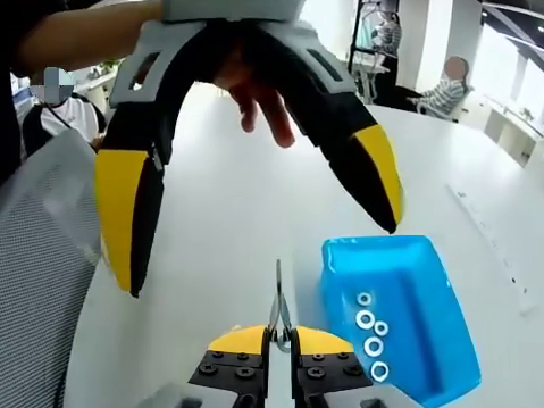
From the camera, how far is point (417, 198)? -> 34.6 cm
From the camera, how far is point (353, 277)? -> 23.6 cm
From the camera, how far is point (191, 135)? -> 50.3 cm
